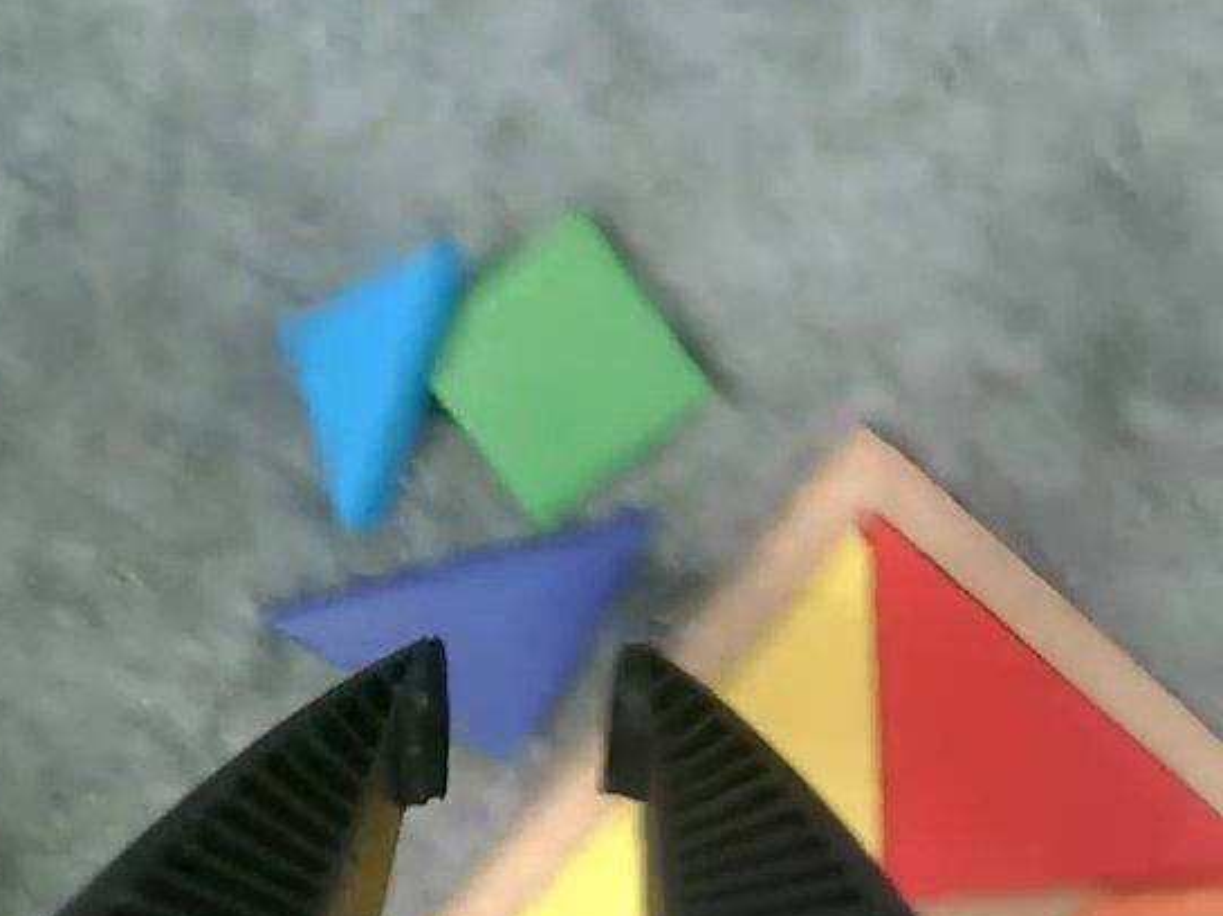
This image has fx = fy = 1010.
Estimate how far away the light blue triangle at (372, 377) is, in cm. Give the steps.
True span ≈ 2.5 cm
Edges: (285, 352), (431, 395)
Apparent span = sqrt((431 - 285)^2 + (395 - 352)^2) = 152 px
Depth = focal length * true span / apparent span = 1010 * 2.5 / 152 = 16.6 cm
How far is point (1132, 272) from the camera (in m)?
0.170
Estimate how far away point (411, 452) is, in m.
0.169
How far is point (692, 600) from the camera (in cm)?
17.4
